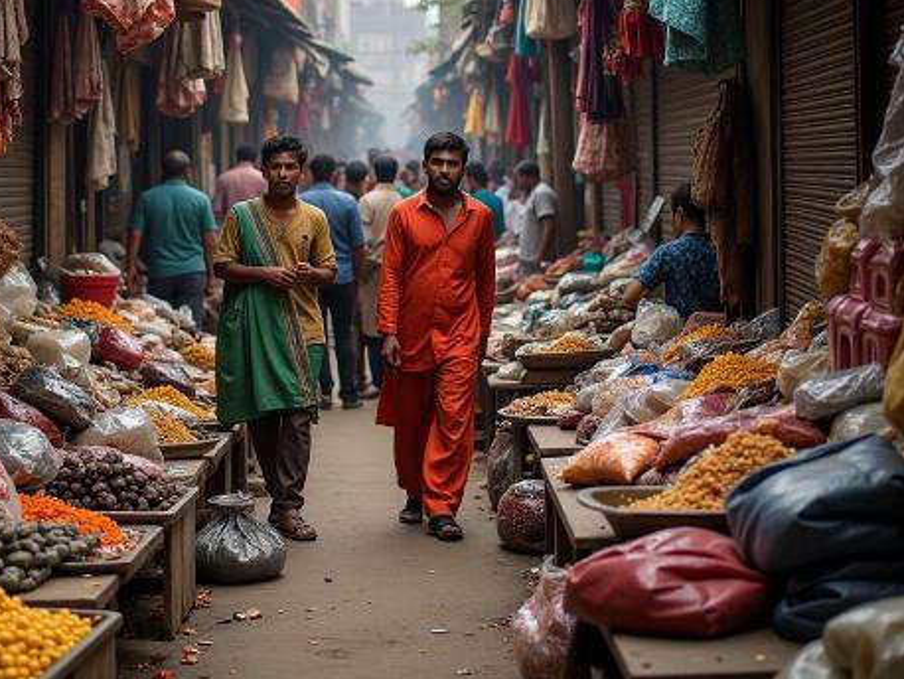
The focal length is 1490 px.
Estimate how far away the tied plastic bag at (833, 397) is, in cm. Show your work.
Endpoints: (794, 408), (883, 379)
Physical size: about 31.6 cm
Size in the image = sqrt((883 - 794)^2 + (408 - 379)^2) = 94 px
Depth = focal length * physical size / size in the image = 1490 * 31.6 / 94 = 500.9 cm
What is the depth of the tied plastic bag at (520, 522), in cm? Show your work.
Endpoints: (523, 479), (522, 555)
Physical size: about 39.5 cm
Size in the image = sqrt((523 - 522)^2 + (555 - 479)^2) = 76 px
Depth = focal length * physical size / size in the image = 1490 * 39.5 / 76 = 774.4 cm
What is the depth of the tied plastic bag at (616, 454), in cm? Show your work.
Endpoints: (567, 460), (658, 455)
Physical size: about 36.7 cm
Size in the image = sqrt((658 - 567)^2 + (460 - 455)^2) = 91 px
Depth = focal length * physical size / size in the image = 1490 * 36.7 / 91 = 600.9 cm
